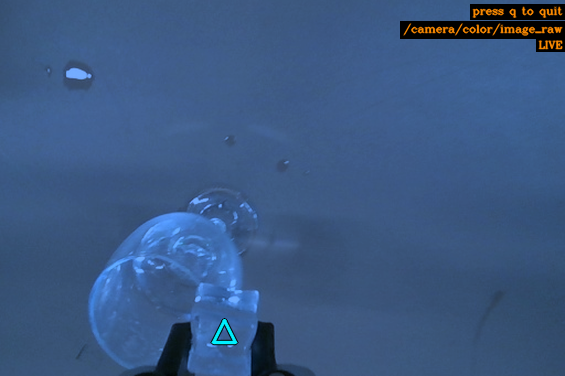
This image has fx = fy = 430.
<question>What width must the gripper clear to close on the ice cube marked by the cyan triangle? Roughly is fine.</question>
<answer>2 centimetres</answer>
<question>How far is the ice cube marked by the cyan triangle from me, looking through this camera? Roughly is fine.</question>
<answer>14 centimetres</answer>
